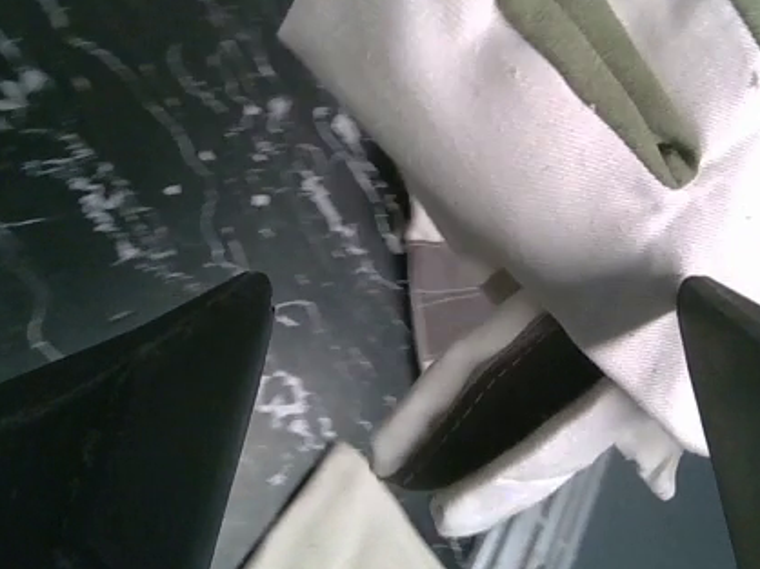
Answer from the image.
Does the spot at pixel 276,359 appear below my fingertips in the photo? yes
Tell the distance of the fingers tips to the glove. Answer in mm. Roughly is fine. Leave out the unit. 56
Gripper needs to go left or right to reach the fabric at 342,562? left
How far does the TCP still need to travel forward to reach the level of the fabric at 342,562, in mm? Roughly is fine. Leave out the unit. 9
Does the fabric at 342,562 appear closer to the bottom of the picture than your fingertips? yes
